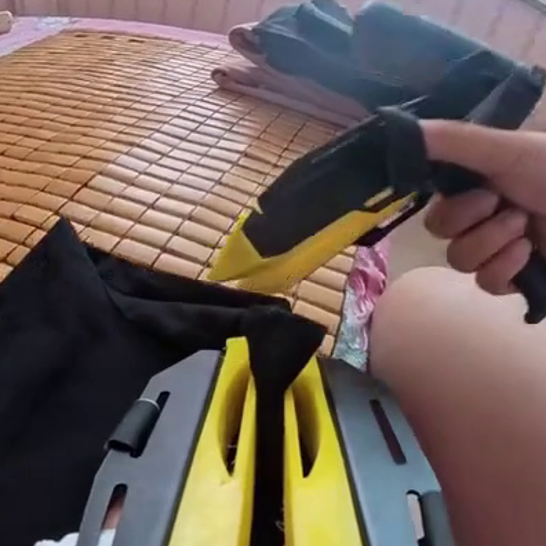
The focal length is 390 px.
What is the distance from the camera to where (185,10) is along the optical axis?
4.999 feet

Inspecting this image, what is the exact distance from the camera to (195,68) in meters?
0.76

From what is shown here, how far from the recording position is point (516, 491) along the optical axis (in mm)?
192

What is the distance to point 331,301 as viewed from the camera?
36.5 cm

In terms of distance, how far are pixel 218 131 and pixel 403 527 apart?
22.82 inches

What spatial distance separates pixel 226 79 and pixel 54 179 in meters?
0.39

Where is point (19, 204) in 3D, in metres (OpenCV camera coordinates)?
(-0.289, -0.088, 0.394)

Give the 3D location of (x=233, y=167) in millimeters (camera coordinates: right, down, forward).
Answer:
(-51, -139, 504)

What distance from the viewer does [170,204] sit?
0.43m

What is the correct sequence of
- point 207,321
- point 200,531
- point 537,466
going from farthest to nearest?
1. point 207,321
2. point 537,466
3. point 200,531

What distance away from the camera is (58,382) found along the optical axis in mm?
253

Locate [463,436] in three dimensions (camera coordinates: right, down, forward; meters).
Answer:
(0.137, 0.112, 0.239)

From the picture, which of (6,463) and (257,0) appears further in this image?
(257,0)

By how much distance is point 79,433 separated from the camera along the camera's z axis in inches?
9.10

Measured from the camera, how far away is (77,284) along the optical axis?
0.31 metres

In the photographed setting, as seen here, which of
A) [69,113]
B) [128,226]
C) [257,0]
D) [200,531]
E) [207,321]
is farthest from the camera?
[257,0]

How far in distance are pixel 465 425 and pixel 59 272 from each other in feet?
1.15

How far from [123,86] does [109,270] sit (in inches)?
19.38

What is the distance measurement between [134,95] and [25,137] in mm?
207

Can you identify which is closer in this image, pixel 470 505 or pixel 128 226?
pixel 470 505

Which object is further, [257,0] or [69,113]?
[257,0]

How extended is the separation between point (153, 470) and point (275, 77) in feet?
2.29

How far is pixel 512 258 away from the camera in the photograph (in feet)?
0.53
